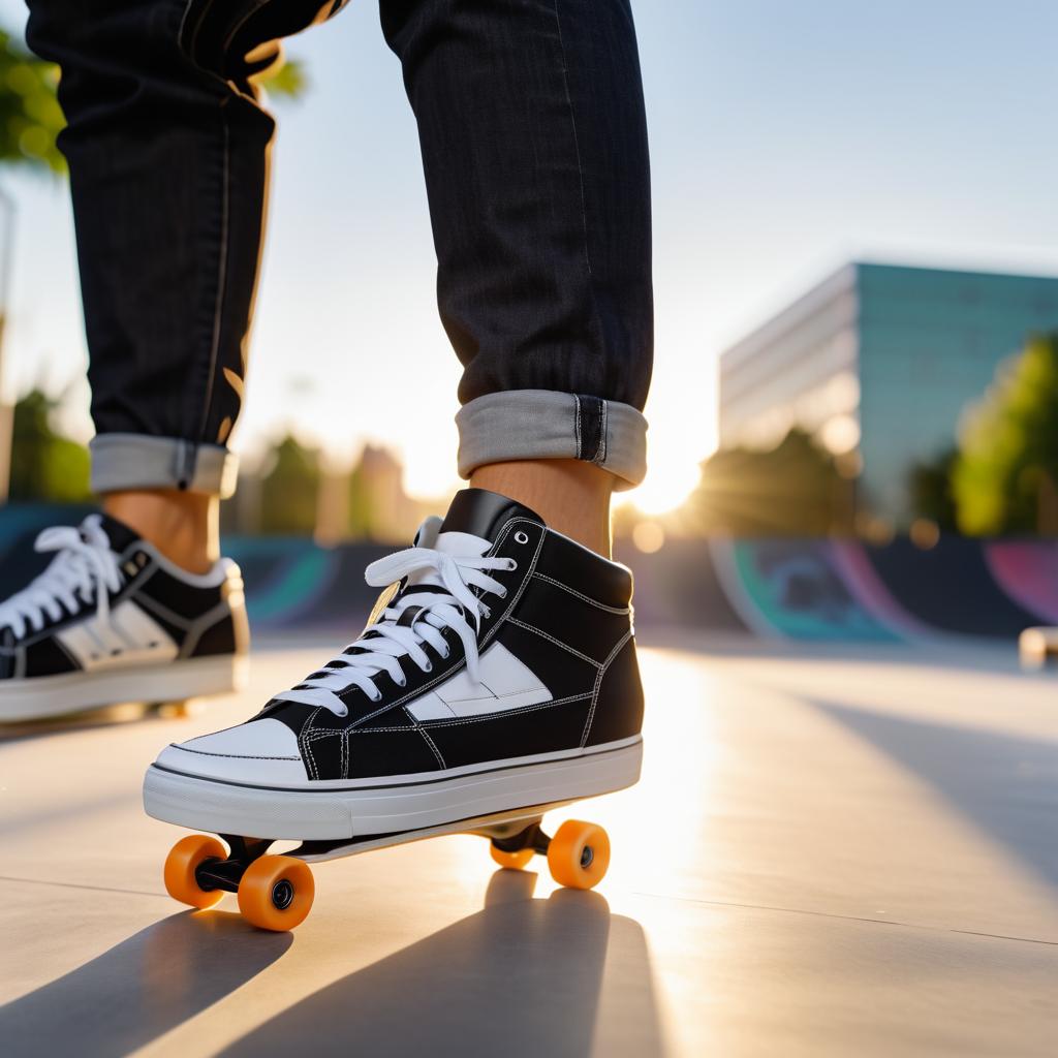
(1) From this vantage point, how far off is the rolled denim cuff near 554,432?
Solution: 95.9 cm
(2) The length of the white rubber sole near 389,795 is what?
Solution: 27.2 cm
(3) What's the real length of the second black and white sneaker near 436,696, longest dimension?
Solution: 30.8 cm
